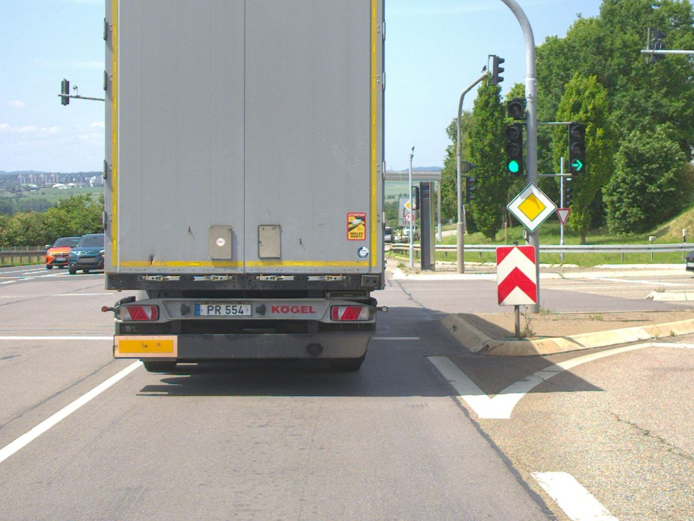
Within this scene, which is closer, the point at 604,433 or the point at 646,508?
the point at 646,508

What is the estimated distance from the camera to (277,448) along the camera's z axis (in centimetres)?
1066

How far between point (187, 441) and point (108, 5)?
14.2 feet

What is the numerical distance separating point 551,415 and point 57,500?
556cm

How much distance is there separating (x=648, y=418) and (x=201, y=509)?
5530 millimetres

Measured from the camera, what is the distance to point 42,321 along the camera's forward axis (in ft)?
84.2

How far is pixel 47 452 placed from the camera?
34.1ft

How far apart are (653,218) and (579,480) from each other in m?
67.0

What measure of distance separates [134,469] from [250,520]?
185cm

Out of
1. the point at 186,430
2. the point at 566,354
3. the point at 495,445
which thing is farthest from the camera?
the point at 566,354

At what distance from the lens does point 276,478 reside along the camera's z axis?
944 centimetres

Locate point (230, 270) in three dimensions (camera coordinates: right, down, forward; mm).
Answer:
(-1028, 87, 13382)

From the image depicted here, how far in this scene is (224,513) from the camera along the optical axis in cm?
820

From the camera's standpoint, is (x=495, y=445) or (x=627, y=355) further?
(x=627, y=355)

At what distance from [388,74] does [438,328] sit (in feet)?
36.0

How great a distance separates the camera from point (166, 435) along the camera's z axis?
444 inches

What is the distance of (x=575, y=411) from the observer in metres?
13.3

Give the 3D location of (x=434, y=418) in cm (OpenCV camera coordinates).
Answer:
(73, 131, 1277)

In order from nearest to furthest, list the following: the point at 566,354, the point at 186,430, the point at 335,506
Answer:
the point at 335,506, the point at 186,430, the point at 566,354

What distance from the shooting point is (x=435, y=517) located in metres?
8.20

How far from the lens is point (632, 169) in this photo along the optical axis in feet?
248

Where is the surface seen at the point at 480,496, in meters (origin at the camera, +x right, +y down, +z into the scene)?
(0.77, 1.35, 8.81)

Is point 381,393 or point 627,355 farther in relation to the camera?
point 627,355
